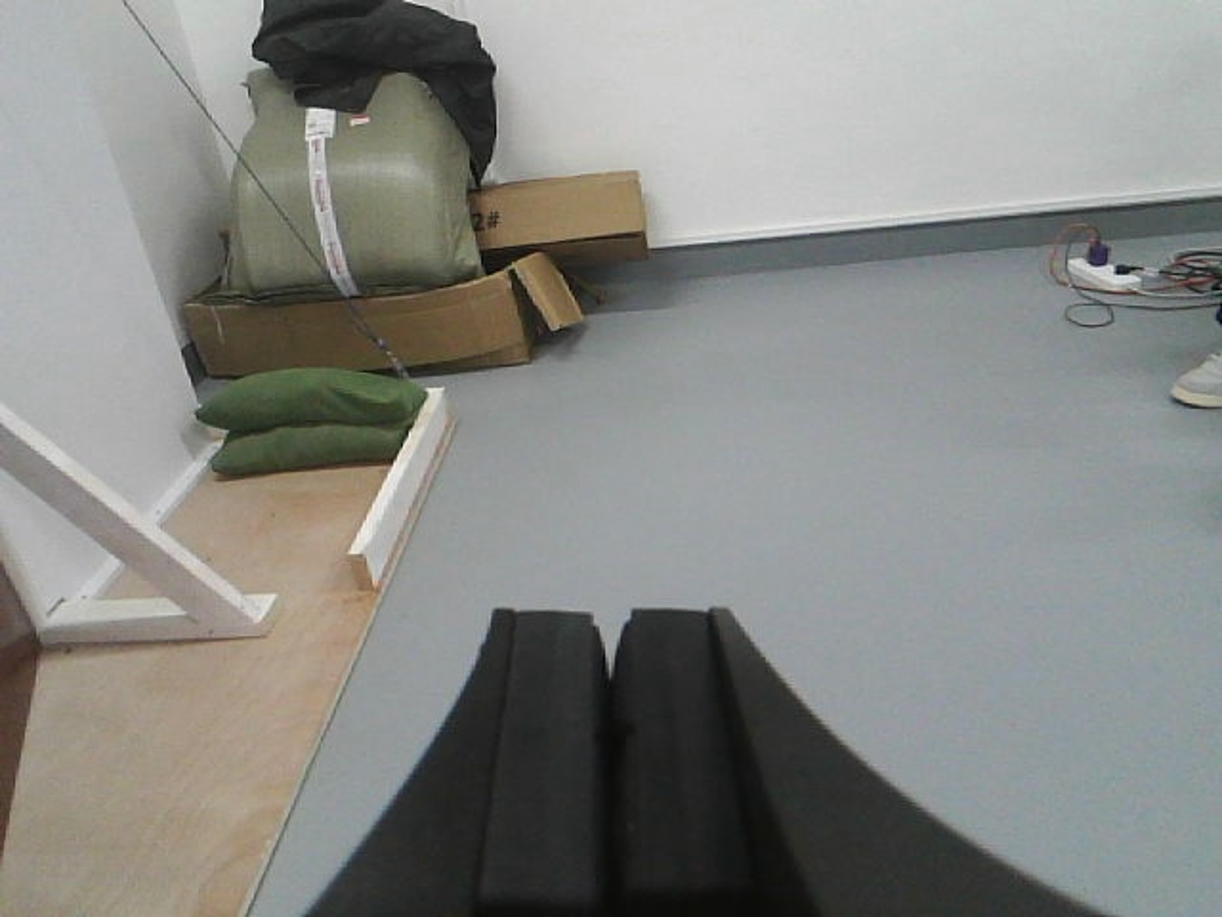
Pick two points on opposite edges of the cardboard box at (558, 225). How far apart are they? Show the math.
Real size ≈ 24.1 cm
Opposite edges: (554, 178), (563, 265)
Size in pixels = √((563 − 554)² + (265 − 178)²) = 87 px
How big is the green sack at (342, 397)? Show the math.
Real size ≈ 46.4 cm
Opposite edges: (206, 401), (426, 395)
Size in pixels = √((426 − 206)² + (401 − 395)²) = 220 px
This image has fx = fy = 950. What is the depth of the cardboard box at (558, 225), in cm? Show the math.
Distance from the camera = focal length × real size ÷ size in pixels = 950 × 24.1 ÷ 87 = 263.2 cm
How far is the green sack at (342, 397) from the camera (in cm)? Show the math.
Distance from the camera = focal length × real size ÷ size in pixels = 950 × 46.4 ÷ 220 = 200.4 cm
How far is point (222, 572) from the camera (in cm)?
175.4
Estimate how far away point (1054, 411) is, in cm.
196.2
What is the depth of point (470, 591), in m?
1.640
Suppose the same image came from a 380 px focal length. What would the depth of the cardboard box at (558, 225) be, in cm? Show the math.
Distance from the camera = focal length × real size ÷ size in pixels = 380 × 24.1 ÷ 87 = 105.3 cm
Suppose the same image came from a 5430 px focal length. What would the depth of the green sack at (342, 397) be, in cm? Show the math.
Distance from the camera = focal length × real size ÷ size in pixels = 5430 × 46.4 ÷ 220 = 1145.2 cm
